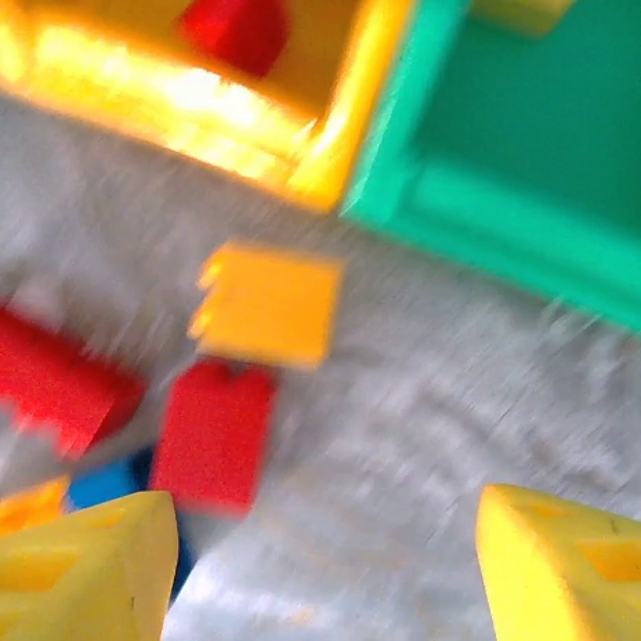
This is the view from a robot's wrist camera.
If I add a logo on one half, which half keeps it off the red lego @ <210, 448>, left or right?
right

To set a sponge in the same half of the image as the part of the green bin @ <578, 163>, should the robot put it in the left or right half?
right

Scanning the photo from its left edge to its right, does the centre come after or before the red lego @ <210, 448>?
after

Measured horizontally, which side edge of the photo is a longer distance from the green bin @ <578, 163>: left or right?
left

